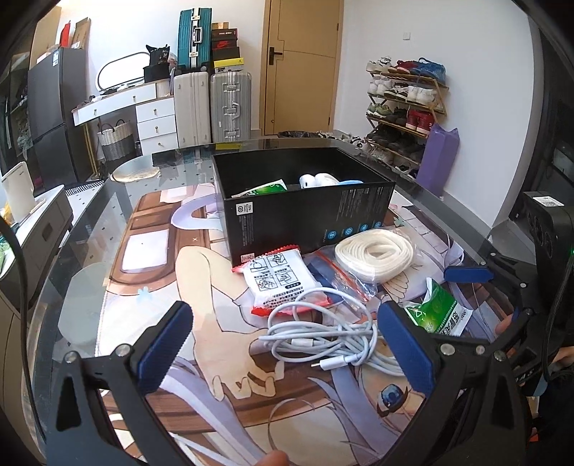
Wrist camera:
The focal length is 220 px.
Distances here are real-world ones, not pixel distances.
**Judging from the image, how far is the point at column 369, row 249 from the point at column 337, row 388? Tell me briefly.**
About 137 mm apart.

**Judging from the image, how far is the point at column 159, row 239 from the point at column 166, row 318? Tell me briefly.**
About 173 mm apart.

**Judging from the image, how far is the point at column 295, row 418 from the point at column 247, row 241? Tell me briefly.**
About 141 mm apart.

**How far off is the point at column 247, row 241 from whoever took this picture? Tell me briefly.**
Somewhere near 184 mm.

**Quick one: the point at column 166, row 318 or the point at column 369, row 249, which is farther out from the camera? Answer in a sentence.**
The point at column 369, row 249 is the farther one.

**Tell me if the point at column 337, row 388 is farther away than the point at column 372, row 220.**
No.

